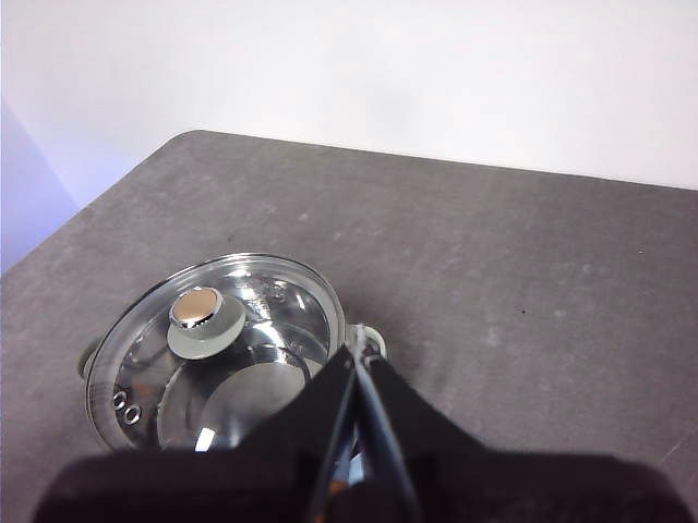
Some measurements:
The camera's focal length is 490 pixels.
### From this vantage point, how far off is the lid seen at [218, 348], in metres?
0.417

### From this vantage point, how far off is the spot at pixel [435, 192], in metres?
0.784

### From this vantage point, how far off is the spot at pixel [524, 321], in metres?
0.582

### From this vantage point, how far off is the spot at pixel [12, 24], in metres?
1.100

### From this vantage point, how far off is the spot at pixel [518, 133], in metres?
0.760

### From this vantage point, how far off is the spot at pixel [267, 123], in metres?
0.975

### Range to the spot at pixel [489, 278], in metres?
0.638

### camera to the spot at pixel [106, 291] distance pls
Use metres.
0.735

